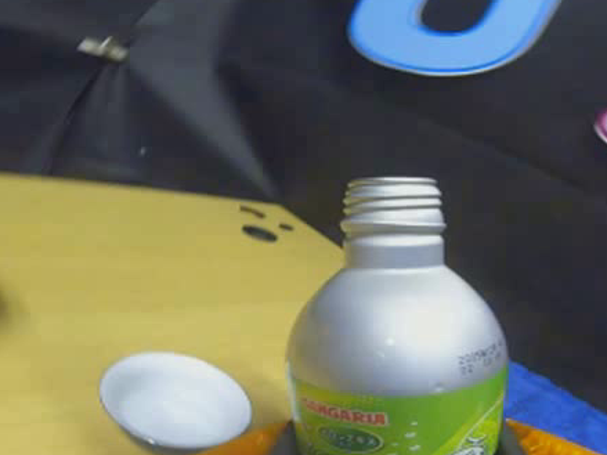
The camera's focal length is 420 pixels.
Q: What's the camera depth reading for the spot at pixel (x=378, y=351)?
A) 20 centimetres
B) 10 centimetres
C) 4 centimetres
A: B
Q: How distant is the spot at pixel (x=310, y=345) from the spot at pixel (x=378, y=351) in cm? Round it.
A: 2 centimetres.
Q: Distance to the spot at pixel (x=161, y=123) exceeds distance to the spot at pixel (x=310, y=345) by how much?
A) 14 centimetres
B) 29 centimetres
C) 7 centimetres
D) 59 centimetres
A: D
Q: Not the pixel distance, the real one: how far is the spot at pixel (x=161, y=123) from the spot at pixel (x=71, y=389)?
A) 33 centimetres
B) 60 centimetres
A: B
